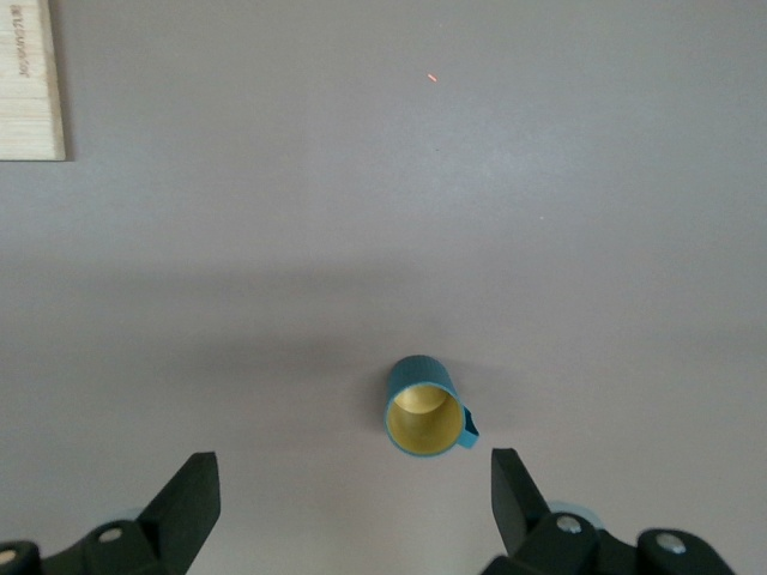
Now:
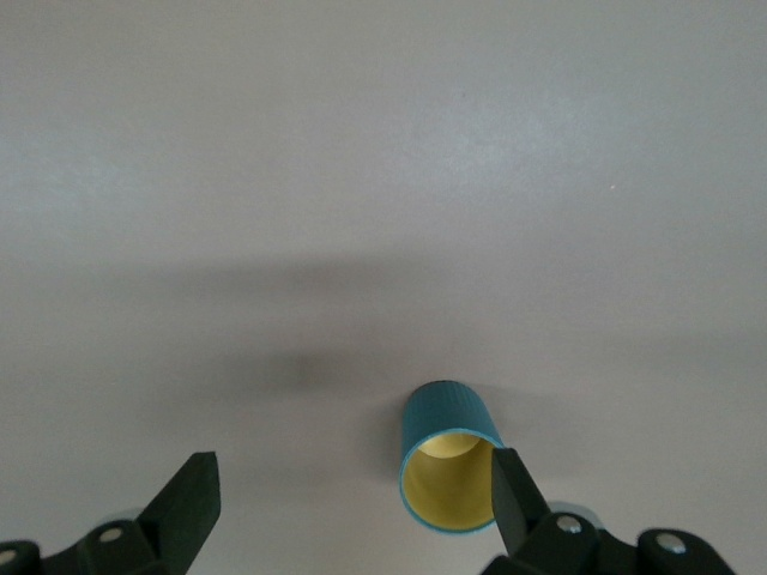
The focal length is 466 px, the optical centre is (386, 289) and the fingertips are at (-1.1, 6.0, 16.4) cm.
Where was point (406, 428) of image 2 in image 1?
[390, 386]
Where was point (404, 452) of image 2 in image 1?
[388, 399]
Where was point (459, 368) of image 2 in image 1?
[431, 346]
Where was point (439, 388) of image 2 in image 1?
[415, 360]
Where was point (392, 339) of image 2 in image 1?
[380, 325]
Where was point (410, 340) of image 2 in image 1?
[394, 326]
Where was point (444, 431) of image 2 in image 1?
[420, 383]
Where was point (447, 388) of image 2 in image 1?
[421, 360]
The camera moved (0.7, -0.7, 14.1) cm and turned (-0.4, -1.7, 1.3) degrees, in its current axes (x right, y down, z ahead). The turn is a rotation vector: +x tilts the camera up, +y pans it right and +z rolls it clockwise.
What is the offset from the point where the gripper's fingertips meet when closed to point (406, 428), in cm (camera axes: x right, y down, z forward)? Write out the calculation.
Same point in image 1: (390, 386)
Lens distortion: small
Without the rotation = (390, 386) rotated by (0.4, 1.7, -1.3) degrees = (406, 382)
Shift in y = 382 − 428 = -46 px
Pixels from centre = 382 − 289 = 93 px
Depth = (focal length × move down − pixels from centre × move ahead) ÷ shift = (466 × (-0.7) − 93 × 14.1) ÷ (-46) = (-326.2 − 1311.3) ÷ (-46) = -1637.5 ÷ (-46) = 35.6 cm
Right of the camera = (x − centre x) × depth ÷ focal length = (406 − 386) × 35.6 ÷ 466 = 1.5 cm
Down from the camera = (y − centre y) × depth ÷ focal length = (428 − 289) × 35.6 ÷ 466 = 10.6 cm
From the fingertips = (right, down, depth) − fingertips = (1.5, 10.6, 35.6) − (-1.1, 6.0, 16.4) = (2.6, 4.6, 19.2) cm
Between the fingers? no
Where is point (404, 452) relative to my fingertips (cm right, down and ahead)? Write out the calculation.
Same point in image 1: (388, 399)
Lens distortion: small
Without the rotation = (388, 399) rotated by (0.4, 1.7, -1.3) degrees = (404, 395)
Shift in y = 395 − 452 = -57 px
Pixels from centre = 395 − 289 = 106 px
Depth = (focal length × move down − pixels from centre × move ahead) ÷ shift = (466 × (-0.7) − 106 × 14.1) ÷ (-57) = (-326.2 − 1494.6) ÷ (-57) = -1820.8 ÷ (-57) = 31.9 cm
Right of the camera = (x − centre x) × depth ÷ focal length = (404 − 386) × 31.9 ÷ 466 = 1.2 cm
Down from the camera = (y − centre y) × depth ÷ focal length = (452 − 289) × 31.9 ÷ 466 = 11.2 cm
From the fingertips = (right, down, depth) − fingertips = (1.2, 11.2, 31.9) − (-1.1, 6.0, 16.4) = (2.3, 5.2, 15.5) cm
Between the fingers? no
